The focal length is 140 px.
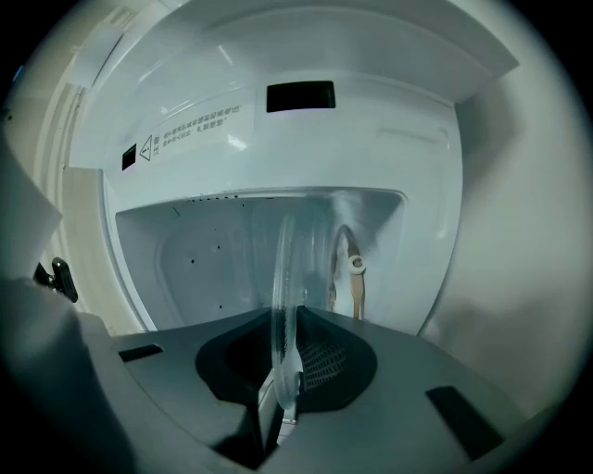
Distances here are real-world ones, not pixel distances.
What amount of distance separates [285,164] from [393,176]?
0.109 ft

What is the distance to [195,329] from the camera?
54 mm

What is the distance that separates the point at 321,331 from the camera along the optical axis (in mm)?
74

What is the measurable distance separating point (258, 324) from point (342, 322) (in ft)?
0.162

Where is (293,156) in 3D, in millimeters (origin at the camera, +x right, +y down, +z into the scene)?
(0, -25, 39)

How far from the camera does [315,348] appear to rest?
8.0 centimetres

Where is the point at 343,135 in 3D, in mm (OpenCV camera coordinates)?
(14, -30, 35)

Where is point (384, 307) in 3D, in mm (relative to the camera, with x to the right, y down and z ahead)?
(44, 34, 58)

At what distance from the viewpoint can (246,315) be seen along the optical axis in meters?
0.080

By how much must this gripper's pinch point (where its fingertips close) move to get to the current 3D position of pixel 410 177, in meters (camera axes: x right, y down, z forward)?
(0.043, -0.072, -0.072)

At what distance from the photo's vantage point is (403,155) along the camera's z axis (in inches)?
1.29

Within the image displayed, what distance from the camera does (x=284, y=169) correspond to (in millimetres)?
40

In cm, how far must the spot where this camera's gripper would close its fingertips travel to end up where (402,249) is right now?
9.2

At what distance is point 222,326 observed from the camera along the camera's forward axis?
62 millimetres

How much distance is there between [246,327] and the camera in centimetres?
6.7

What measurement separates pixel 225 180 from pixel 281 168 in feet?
0.068

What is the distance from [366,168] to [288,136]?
25 millimetres

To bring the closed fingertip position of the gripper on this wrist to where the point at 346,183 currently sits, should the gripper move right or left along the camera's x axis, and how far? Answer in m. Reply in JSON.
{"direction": "right", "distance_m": 0.024}

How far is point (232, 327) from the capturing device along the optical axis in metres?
0.062

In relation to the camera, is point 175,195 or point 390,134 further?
point 175,195
